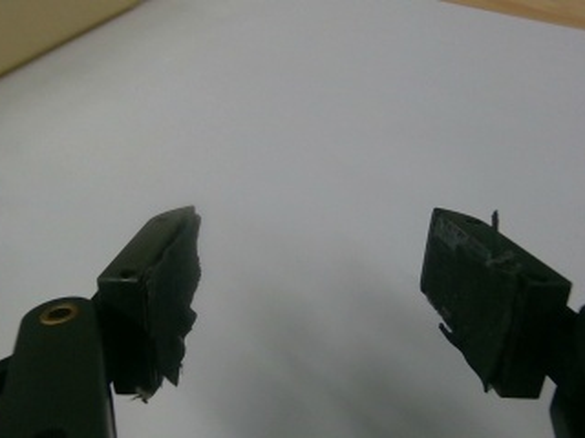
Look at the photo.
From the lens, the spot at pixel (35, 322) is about 6.4 centimeters away.
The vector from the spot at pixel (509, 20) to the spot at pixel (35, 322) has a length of 39.1 centimeters.
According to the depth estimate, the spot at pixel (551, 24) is 32.5 centimeters from the camera.
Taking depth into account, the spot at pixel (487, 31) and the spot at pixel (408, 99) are 11.1 centimeters apart.
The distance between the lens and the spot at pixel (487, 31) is 32.5 centimeters.
